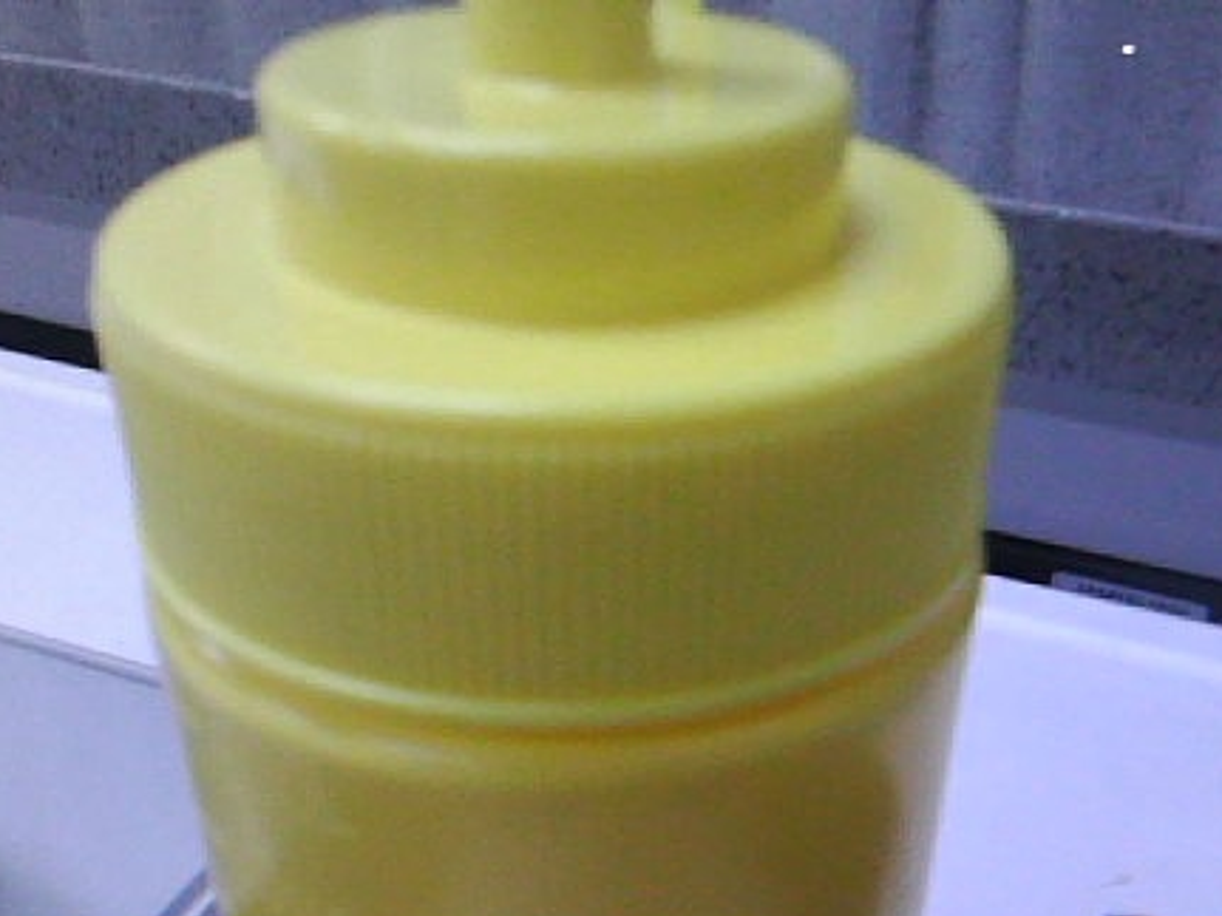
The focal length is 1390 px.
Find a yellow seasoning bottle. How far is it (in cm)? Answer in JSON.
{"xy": [559, 375], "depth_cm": 7.6}
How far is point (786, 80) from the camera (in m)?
0.093
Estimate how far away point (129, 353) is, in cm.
8.4
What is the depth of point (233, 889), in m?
0.109
